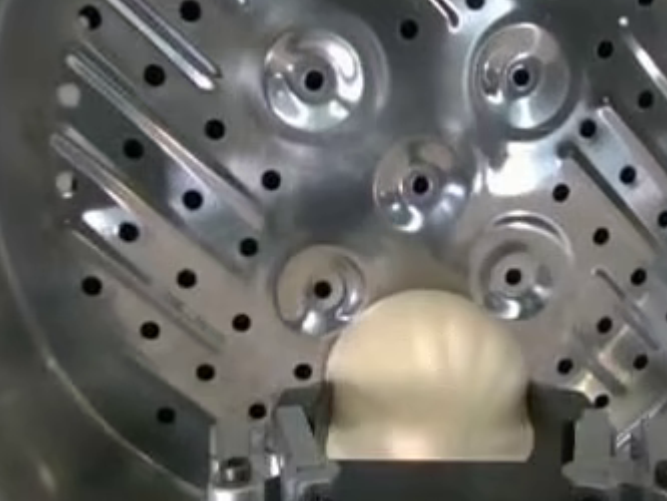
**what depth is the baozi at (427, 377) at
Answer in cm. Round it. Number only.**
23

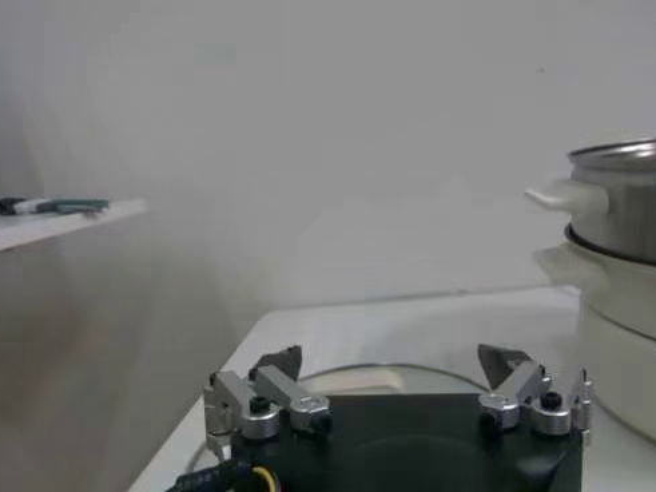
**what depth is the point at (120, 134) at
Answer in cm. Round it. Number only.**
71

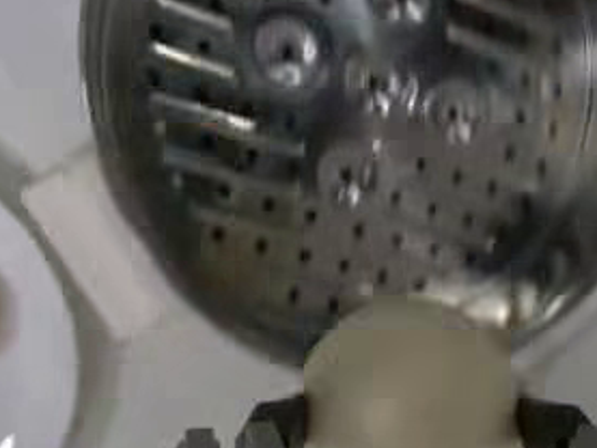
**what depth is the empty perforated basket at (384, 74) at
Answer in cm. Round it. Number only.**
39

